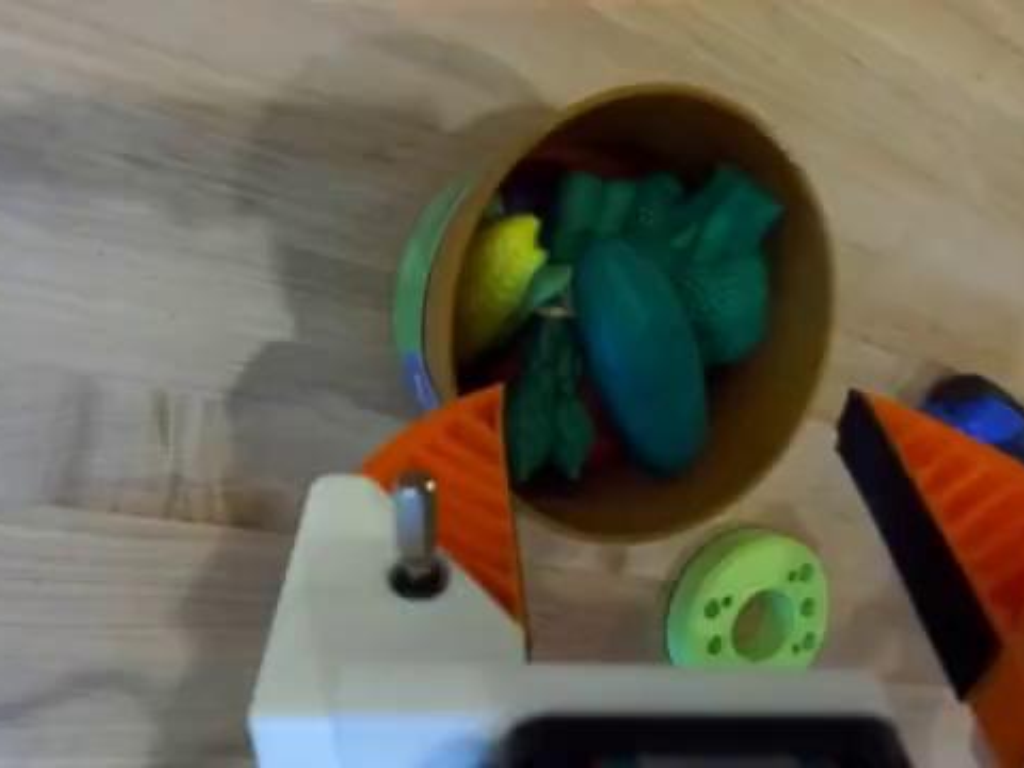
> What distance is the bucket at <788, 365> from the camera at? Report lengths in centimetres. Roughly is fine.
26 centimetres
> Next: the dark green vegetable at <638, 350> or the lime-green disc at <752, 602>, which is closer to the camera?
The dark green vegetable
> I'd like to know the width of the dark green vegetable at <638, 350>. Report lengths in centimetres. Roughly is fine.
3 centimetres
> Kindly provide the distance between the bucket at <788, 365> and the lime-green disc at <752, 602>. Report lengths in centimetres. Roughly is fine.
18 centimetres
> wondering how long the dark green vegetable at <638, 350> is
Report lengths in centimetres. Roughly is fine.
8 centimetres
